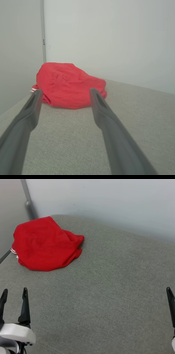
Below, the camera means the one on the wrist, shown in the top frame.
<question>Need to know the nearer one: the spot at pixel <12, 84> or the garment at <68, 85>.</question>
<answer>garment at <68, 85></answer>
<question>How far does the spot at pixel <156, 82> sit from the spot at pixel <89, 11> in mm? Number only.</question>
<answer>533</answer>
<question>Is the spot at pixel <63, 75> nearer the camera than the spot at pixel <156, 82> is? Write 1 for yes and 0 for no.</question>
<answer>1</answer>
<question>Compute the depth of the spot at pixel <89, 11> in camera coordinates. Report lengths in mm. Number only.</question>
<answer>637</answer>
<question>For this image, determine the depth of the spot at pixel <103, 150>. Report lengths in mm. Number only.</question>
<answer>242</answer>
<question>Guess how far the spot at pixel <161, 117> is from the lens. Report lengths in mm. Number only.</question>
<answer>339</answer>
